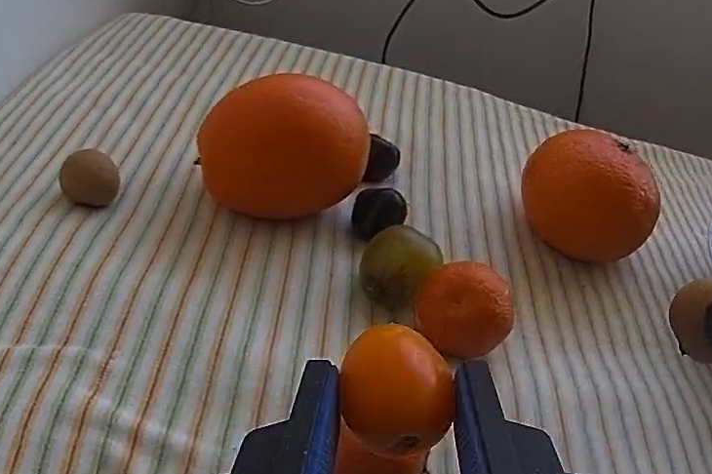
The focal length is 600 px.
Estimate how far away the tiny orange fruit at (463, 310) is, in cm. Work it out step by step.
Real size ≈ 3.7 cm
Opposite edges: (415, 310), (513, 310)
Apparent size = 513 − 415 = 98 px
Distance = focal length × real size ÷ apparent size = 600 × 3.7 ÷ 98 = 22.7 cm
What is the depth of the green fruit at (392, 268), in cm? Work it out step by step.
Real size ≈ 3.3 cm
Opposite edges: (370, 300), (419, 233)
Apparent size = √((419 − 370)² + (300 − 233)²) = 83 px
Distance = focal length × real size ÷ apparent size = 600 × 3.3 ÷ 83 = 23.9 cm
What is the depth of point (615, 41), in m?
0.580
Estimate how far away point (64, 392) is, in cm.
17.0
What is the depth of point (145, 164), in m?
0.275
